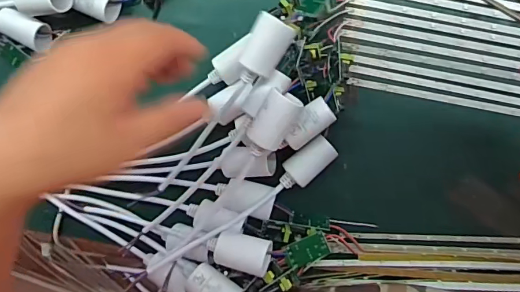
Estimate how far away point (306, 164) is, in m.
0.360
